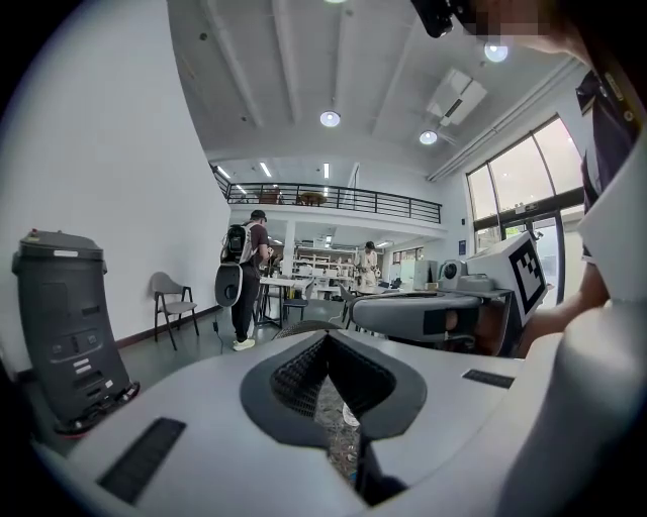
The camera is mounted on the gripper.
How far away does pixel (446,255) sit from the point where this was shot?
Around 4.41 m.
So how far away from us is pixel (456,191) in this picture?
Depth: 3.90 m.
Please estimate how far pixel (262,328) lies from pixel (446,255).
5.74 m
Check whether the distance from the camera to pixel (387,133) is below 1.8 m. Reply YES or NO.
NO
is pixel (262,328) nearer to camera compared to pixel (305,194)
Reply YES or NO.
YES
